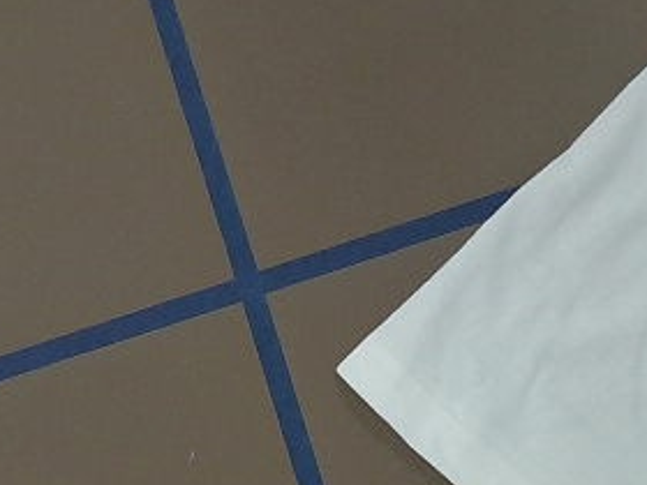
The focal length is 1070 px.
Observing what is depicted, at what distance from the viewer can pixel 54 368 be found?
17.84 inches

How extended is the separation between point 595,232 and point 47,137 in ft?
0.76

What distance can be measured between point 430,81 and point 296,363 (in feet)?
0.42

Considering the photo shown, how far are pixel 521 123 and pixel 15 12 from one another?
0.22m

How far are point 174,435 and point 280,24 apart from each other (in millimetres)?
177

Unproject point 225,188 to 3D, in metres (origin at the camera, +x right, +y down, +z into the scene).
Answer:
(-0.040, -0.022, 0.457)

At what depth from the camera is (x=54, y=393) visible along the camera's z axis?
0.45 meters

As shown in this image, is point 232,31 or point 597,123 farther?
point 232,31

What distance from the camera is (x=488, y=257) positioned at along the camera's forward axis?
43.3 centimetres

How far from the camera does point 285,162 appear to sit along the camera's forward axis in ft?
1.50

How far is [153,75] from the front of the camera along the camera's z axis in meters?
0.47

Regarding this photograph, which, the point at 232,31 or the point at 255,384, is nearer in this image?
the point at 255,384

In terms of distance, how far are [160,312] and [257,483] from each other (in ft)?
0.27

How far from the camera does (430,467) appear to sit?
0.42m

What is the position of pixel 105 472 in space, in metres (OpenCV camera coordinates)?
(-0.088, 0.093, 0.440)

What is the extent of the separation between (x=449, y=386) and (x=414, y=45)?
14.3 centimetres

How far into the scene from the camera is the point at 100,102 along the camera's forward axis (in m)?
0.47

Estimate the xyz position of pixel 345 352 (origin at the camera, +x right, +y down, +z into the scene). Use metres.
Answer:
(0.009, 0.044, 0.435)

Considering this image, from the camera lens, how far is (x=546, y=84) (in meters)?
0.44

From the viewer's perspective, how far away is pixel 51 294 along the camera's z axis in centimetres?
46.0
